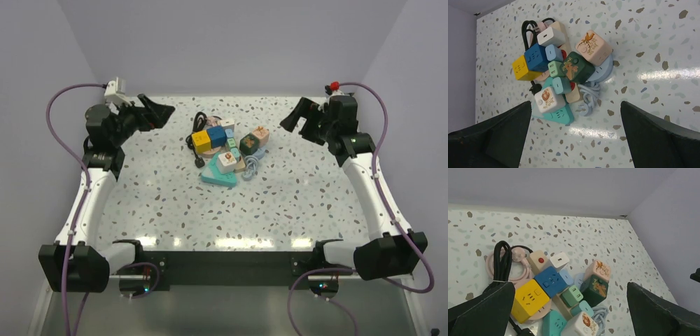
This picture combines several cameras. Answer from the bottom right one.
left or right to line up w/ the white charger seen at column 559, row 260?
left
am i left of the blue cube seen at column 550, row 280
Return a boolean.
false
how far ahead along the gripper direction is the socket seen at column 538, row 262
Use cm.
24.7cm
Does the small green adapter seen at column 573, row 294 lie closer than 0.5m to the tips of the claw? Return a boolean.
true
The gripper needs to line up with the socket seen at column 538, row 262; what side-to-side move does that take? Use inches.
4.0in to the left
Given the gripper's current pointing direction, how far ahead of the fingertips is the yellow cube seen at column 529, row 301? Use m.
0.105m
